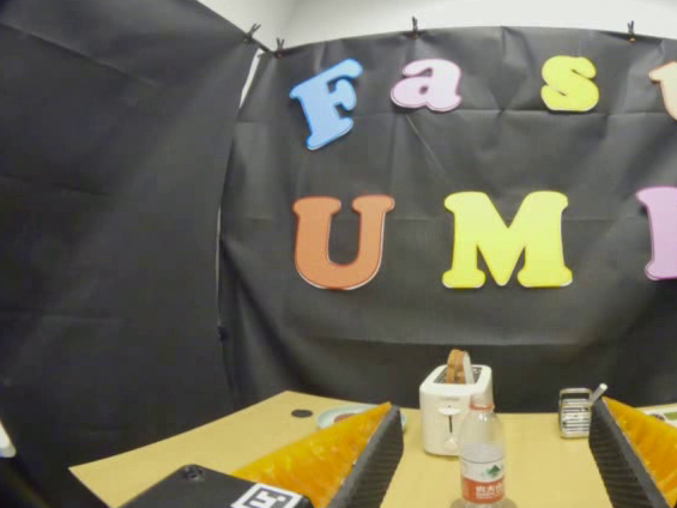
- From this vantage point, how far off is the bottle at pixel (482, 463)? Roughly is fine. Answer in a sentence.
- The distance between the lens and the bottle at pixel (482, 463) is 16in.
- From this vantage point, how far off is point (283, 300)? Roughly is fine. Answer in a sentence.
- The distance between the lens and point (283, 300) is 50in.
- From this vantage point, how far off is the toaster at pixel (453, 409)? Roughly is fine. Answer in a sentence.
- The distance between the lens and the toaster at pixel (453, 409) is 25in.
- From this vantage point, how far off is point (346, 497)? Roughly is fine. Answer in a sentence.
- The distance between the lens and point (346, 497) is 3in.
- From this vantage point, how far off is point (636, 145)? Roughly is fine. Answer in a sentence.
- The distance between the lens and point (636, 145) is 33in.
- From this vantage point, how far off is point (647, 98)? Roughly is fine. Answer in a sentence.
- The distance between the lens and point (647, 98) is 33in.
